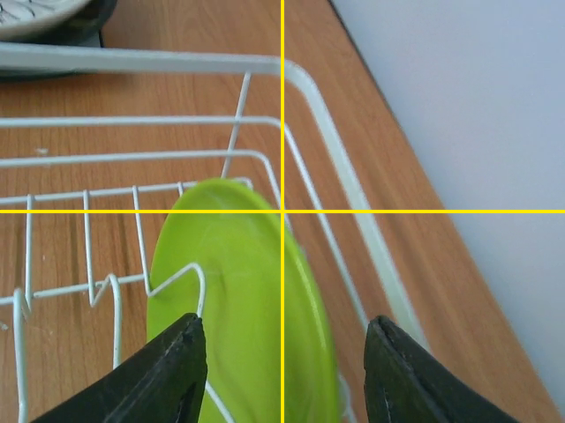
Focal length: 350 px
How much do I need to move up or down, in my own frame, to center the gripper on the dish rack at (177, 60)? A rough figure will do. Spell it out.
up: sixty millimetres
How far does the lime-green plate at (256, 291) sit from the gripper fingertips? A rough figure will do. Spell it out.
thirty-six millimetres
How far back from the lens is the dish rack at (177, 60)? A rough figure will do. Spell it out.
one hundred seventy-one millimetres
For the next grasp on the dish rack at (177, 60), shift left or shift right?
left
